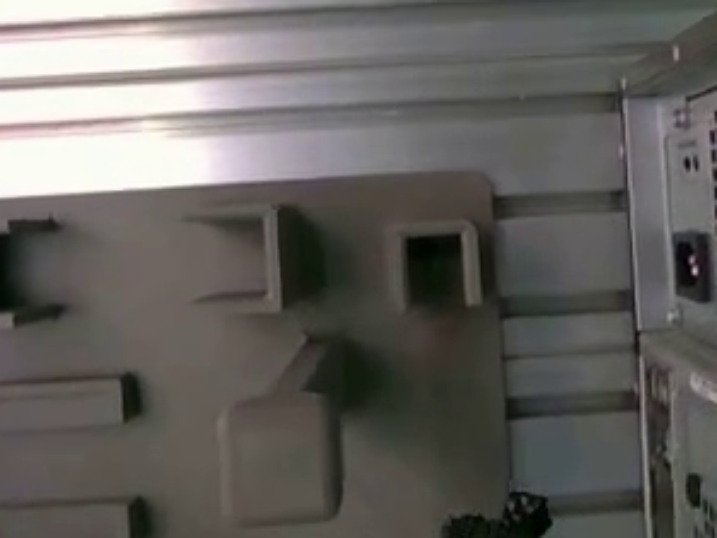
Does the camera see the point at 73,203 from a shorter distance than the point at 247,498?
No
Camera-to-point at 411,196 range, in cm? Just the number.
37.2
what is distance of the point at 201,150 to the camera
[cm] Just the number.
38.0
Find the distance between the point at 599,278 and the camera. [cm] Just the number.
37.6
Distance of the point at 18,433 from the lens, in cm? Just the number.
38.4
